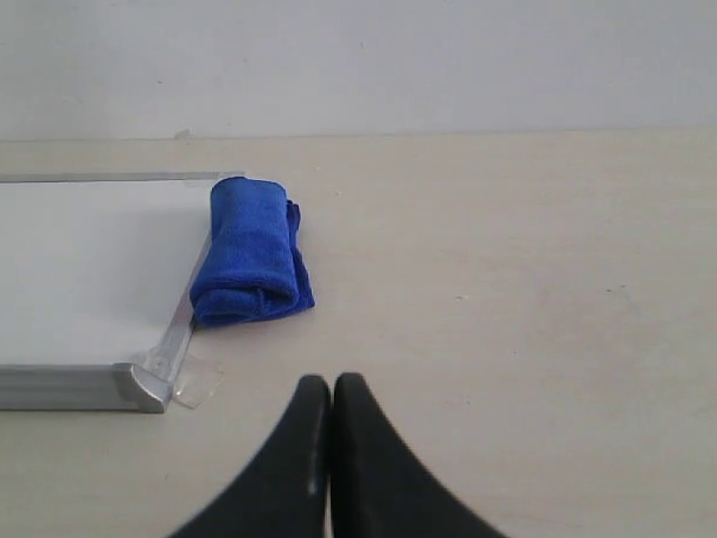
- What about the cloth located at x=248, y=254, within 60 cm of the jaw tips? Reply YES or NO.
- YES.
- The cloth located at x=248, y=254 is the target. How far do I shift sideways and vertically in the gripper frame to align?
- Left by 5.7 cm, down by 6.3 cm.
